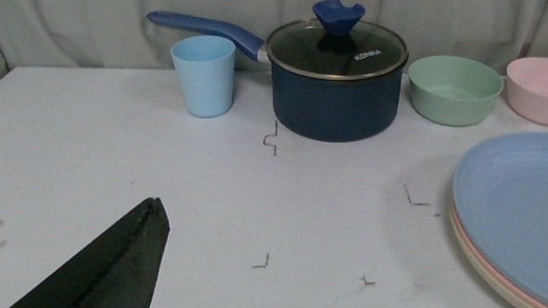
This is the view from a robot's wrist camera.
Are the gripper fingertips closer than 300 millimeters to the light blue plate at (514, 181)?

No.

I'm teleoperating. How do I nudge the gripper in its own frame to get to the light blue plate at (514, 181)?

200 millimeters right / 245 millimeters down / 303 millimeters forward.

